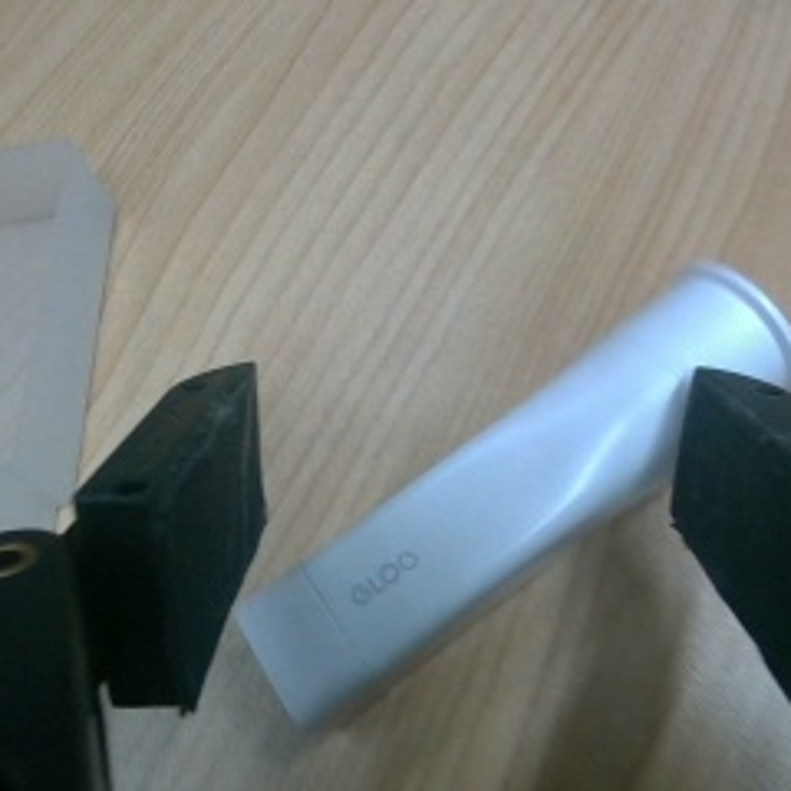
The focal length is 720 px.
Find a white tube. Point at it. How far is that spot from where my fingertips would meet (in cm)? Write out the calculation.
Where the fingertips would meet: pixel (466, 443), depth ≈ 11.4 cm
White tube: pixel (568, 459), depth ≈ 10.8 cm
Forward = object depth − fingertip depth = 10.8 − 11.4 = -0.6 cm
Right of the fingertips ≈ 1.5 cm
Down from the fingertips ≈ 0.2 cm
Straight-line distance = √(forward² + right² + down²) = √((-0.6)² + 1.5² + 0.2²) = 1.6 cm
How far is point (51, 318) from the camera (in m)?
0.15
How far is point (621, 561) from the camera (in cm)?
11.5
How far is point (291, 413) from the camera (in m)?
0.14
